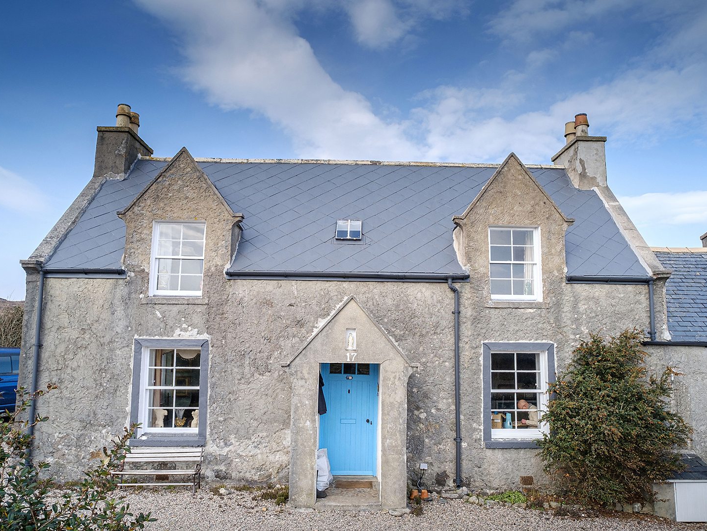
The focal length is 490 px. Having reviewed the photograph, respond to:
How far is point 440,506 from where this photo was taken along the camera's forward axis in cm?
921

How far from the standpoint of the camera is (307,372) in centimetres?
913

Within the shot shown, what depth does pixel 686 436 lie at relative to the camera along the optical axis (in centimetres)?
968

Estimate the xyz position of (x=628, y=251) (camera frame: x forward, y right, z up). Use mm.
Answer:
(11107, 6274, 319)

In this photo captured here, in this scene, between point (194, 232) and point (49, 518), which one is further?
point (194, 232)

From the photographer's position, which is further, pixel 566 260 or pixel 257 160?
pixel 257 160

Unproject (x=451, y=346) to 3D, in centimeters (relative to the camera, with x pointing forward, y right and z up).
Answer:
(1018, 203, -167)

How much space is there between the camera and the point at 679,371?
10.2m

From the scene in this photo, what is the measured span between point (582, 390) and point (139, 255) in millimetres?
9325

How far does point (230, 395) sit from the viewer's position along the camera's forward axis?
32.9ft

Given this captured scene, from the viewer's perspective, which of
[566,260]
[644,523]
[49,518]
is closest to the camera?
[49,518]

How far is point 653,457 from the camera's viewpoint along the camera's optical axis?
28.9ft

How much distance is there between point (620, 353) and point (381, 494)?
5.25 metres

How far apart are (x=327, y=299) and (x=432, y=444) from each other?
3.62m

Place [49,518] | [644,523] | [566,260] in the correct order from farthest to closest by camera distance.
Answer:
[566,260] > [644,523] > [49,518]

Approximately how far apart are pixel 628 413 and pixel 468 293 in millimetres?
3628

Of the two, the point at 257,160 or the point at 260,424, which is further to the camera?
the point at 257,160

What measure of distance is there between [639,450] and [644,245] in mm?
4650

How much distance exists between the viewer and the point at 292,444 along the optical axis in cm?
900

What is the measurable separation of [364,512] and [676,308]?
824cm

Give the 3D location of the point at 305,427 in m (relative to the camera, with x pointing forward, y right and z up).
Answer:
(9.02, -0.88, -2.95)

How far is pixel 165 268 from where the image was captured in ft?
35.3

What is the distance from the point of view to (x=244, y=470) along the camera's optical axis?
9.84 metres
